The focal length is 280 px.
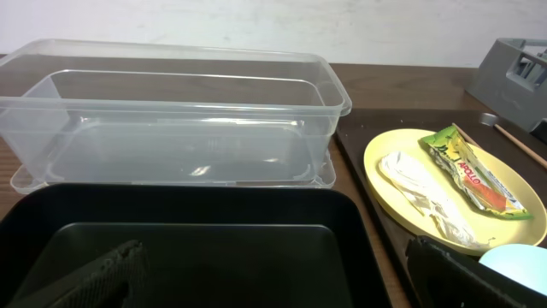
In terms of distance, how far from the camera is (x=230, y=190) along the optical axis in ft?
0.784

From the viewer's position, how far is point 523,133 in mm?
428

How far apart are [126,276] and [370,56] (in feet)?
2.051

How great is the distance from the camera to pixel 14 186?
260 mm

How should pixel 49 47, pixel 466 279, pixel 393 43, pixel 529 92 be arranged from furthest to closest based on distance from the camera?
1. pixel 393 43
2. pixel 529 92
3. pixel 49 47
4. pixel 466 279

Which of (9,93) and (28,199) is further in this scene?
(9,93)

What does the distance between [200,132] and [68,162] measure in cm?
12.7

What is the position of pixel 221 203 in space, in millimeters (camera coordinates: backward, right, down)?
(-244, -47, 43)

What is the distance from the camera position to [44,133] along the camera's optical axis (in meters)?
0.226

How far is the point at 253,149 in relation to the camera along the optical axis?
26.6 cm

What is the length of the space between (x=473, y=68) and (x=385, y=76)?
26.7cm

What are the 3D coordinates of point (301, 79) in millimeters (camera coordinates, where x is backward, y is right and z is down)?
(-345, 32, -93)

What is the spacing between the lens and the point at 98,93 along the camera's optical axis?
13.10 inches

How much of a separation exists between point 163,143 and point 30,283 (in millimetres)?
138

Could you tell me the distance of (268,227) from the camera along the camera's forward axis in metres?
0.256

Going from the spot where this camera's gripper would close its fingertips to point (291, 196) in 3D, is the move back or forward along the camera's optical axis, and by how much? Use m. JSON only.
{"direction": "forward", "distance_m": 0.151}

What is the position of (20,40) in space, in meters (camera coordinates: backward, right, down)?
(-0.480, -0.444, -0.198)

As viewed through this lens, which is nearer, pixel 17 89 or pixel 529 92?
pixel 17 89

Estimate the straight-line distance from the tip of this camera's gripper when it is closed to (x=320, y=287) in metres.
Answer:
0.145

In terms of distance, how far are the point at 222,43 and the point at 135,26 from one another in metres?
0.156

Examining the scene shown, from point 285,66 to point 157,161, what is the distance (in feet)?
0.598

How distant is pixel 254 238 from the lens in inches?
9.65

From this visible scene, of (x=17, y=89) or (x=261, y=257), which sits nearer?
(x=261, y=257)

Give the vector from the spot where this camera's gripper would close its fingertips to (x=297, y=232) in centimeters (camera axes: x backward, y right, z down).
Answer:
(-15.9, 2.1, 3.7)

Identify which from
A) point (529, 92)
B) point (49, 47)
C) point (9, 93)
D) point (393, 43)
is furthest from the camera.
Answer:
point (393, 43)

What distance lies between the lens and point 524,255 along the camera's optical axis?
8.00 inches

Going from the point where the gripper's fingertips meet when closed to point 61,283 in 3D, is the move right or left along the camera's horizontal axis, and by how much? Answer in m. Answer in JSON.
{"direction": "left", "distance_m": 0.050}
